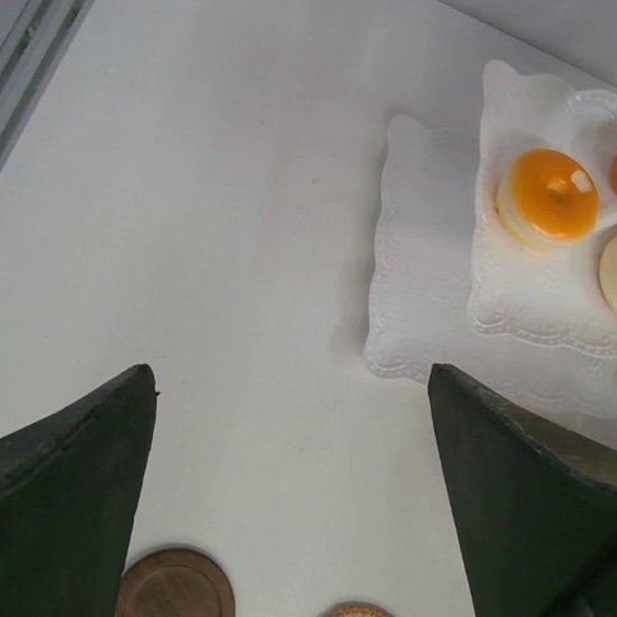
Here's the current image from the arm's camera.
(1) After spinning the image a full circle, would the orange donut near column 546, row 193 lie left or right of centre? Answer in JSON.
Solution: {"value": "right"}
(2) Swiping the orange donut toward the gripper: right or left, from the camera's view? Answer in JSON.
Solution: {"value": "left"}
